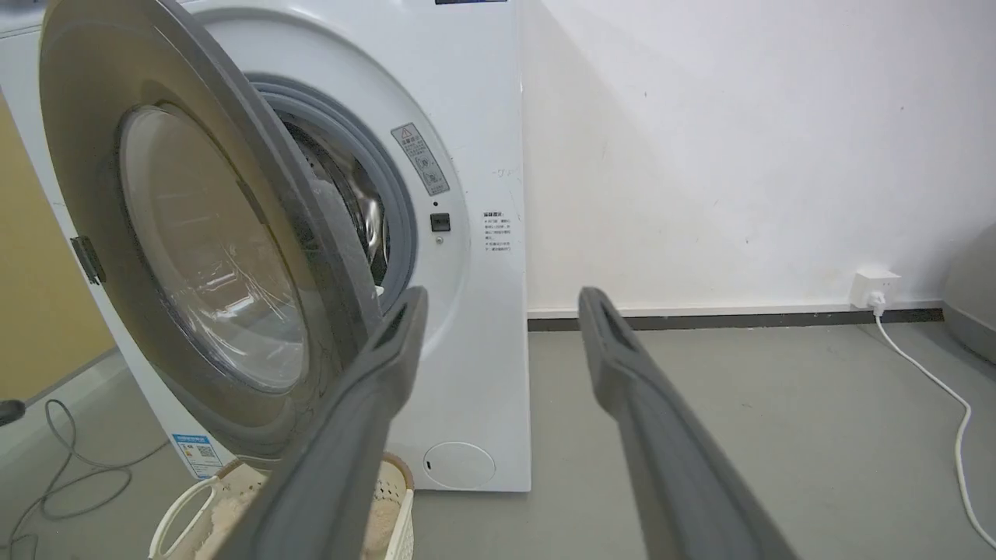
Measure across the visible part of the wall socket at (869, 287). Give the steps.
True span ≈ 10.5 cm
Endpoints: (853, 283), (894, 294)
Span in pixels = √((894 - 853)² + (294 - 283)²) = 42 px
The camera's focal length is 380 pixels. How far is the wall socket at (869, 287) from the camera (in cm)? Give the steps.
Depth = focal length · true span / span in pixels = 380 · 10.5 / 42 = 95.0 cm
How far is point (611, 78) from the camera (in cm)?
81.0
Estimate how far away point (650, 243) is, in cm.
95.5
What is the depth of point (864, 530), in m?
0.537
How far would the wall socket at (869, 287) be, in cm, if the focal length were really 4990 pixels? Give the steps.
Depth = focal length · true span / span in pixels = 4990 · 10.5 / 42 = 1247.5 cm
